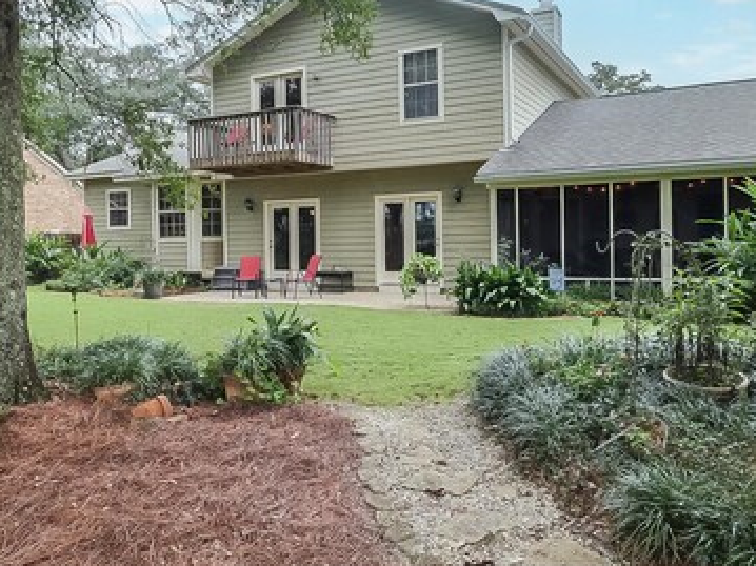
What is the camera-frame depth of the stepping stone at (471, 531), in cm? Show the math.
Edge pixels: (440, 533), (511, 517)
Actual size parallel to the image plane ≈ 35.4 cm
Apparent size = sqrt((511 - 440)^2 + (533 - 517)^2) = 73 px
Focal length ≈ 590 px
Depth = focal length * actual size / apparent size = 590 * 35.4 / 73 = 286.1 cm
